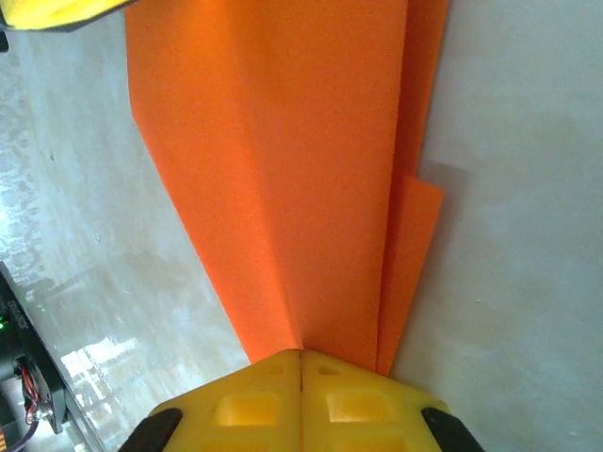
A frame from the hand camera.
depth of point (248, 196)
90 millimetres
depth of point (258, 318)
99 millimetres
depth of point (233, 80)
83 millimetres
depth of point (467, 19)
53 millimetres
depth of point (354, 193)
69 millimetres
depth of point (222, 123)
90 millimetres
